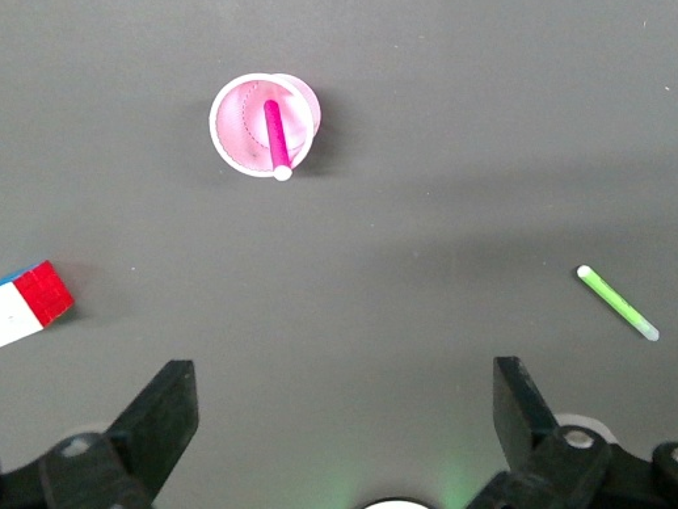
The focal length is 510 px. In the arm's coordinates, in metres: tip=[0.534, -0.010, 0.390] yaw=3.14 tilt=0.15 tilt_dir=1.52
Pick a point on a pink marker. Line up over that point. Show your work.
Pink marker: pixel (283, 171)
Going straight down, the gripper lands at: (371, 169)
Offset right in the picture: about -0.071 m
Offset up in the picture: about 0.022 m
Picture right, in the arm's axes = (cos(yaw), sin(yaw)) = (cos(3.14), sin(3.14)) = (-1.000, 0.002)
Picture up, in the arm's axes = (-sin(yaw), cos(yaw)) = (-0.002, -1.000)
Move = offset right * picture right + offset up * picture up = -0.071 * (-1.000, 0.002) + 0.022 * (-0.002, -1.000) = (0.071, -0.022) m
New position = tip + move = (0.534, -0.010) + (0.071, -0.022) = (0.605, -0.032) m
Distance to move = sqrt(0.071^2 + (-0.022)^2) = 0.074 m
Lined up already (within 0.02 m)? 0.074 >= 0.02, so no
